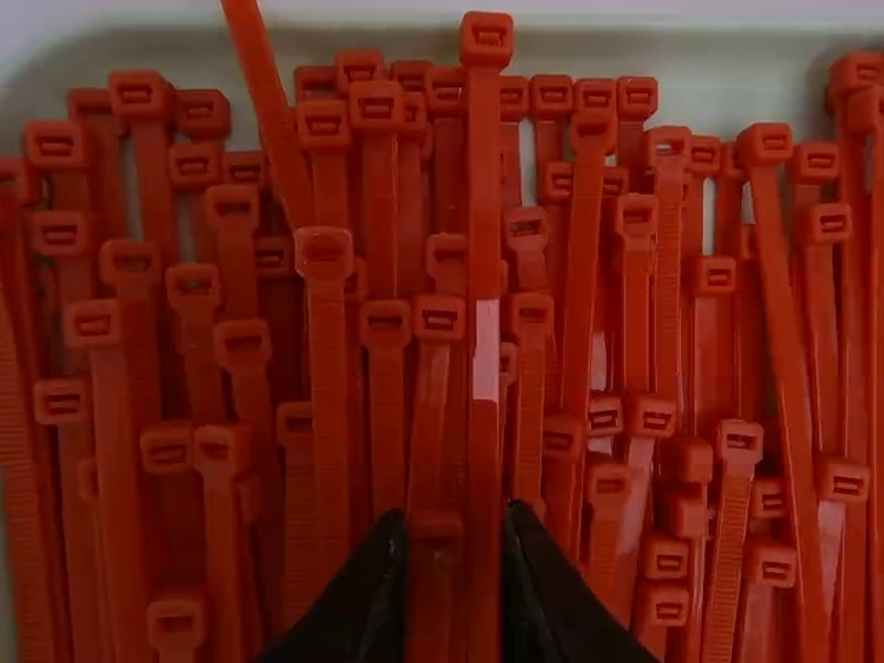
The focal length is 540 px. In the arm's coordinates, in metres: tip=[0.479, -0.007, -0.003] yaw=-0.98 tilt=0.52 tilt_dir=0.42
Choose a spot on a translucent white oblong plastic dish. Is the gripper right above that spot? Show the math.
Translucent white oblong plastic dish: at (728, 76)
Spot straight below the gripper: (455, 528)
Error right in the image ~ 0.062 m
Error up in the image ~ 0.092 m
Image right, in the arm's axes = (cos(yaw), sin(yaw)) = (cos(-0.98), sin(-0.98)) = (0.557, -0.830)
Image up, in the arm's axes = (-sin(yaw), cos(yaw)) = (0.830, 0.557)
Move = error right * image right + error up * image up = 0.062 * (0.557, -0.830) + 0.092 * (0.830, 0.557) = (0.111, 0.000) m
Goal = tip + move = (0.479, -0.007) + (0.111, 0.000) = (0.590, -0.007) m
Distance to move = sqrt(0.111**2 + 0.000**2) = 0.111 m
Lined up (within 0.02 m)? 0.111 >= 0.02, so no
